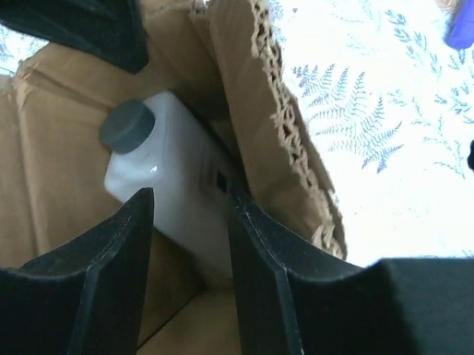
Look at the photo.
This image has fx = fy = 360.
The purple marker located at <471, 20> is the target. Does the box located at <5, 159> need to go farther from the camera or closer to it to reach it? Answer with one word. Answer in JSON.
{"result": "farther"}
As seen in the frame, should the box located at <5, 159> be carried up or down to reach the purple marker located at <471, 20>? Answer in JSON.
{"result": "up"}
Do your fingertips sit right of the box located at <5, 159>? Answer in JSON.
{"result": true}
